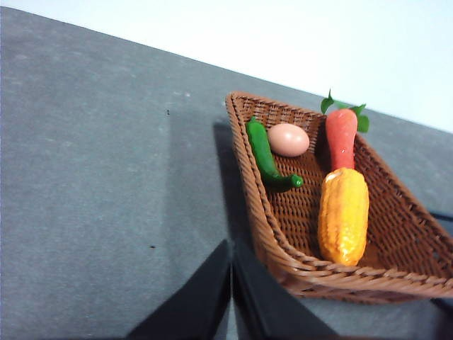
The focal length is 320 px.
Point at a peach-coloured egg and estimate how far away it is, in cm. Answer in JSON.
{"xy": [288, 141], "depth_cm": 41.8}
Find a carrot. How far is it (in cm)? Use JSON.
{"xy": [342, 120], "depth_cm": 43.3}
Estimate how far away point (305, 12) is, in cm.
69.5
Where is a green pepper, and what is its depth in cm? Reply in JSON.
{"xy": [279, 183], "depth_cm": 31.8}
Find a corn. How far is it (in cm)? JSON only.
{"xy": [345, 202], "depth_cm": 30.2}
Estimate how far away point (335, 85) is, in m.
0.805
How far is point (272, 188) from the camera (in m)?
0.332
